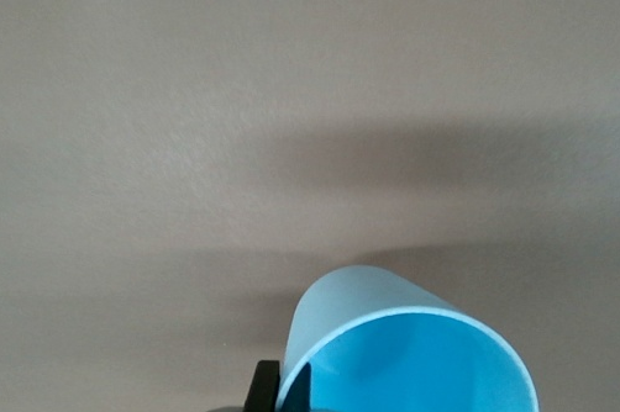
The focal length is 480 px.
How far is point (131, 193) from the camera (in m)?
0.244
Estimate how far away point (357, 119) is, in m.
0.233
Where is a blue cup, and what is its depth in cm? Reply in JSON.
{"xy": [400, 359], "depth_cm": 22.5}
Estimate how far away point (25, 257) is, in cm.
25.1
